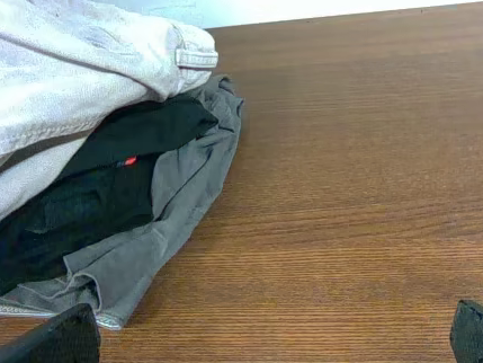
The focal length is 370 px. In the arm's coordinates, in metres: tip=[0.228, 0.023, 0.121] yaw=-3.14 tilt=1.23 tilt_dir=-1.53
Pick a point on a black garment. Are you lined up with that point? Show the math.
Black garment: at (95, 203)
Spot straight below the gripper: below the picture
Gap right in the picture ~ -0.121 m
Gap up in the picture ~ 0.110 m
Picture right, in the arm's axes = (cos(yaw), sin(yaw)) = (cos(-3.14), sin(-3.14)) = (-1.000, -0.002)
Picture up, in the arm's axes = (-sin(yaw), cos(yaw)) = (0.002, -1.000)
Move = gap right * picture right + gap up * picture up = -0.121 * (-1.000, -0.002) + 0.110 * (0.002, -1.000) = (0.121, -0.110) m
Goal = tip + move = (0.228, 0.023) + (0.121, -0.110) = (0.349, -0.087) m
Length of the move = sqrt(0.121**2 + (-0.110)**2) = 0.164 m
Lined up (within 0.02 m)? 0.164 >= 0.02, so no
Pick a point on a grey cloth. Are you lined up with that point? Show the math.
Grey cloth: at (113, 268)
Spot straight below the gripper: below the picture
Gap right in the picture ~ -0.106 m
Gap up in the picture ~ 0.074 m
Picture right, in the arm's axes = (cos(yaw), sin(yaw)) = (cos(-3.14), sin(-3.14)) = (-1.000, -0.002)
Picture up, in the arm's axes = (-sin(yaw), cos(yaw)) = (0.002, -1.000)
Move = gap right * picture right + gap up * picture up = -0.106 * (-1.000, -0.002) + 0.074 * (0.002, -1.000) = (0.106, -0.074) m
Goal = tip + move = (0.228, 0.023) + (0.106, -0.074) = (0.334, -0.051) m
Length of the move = sqrt(0.106**2 + (-0.074)**2) = 0.129 m
Lined up (within 0.02 m)? 0.129 >= 0.02, so no
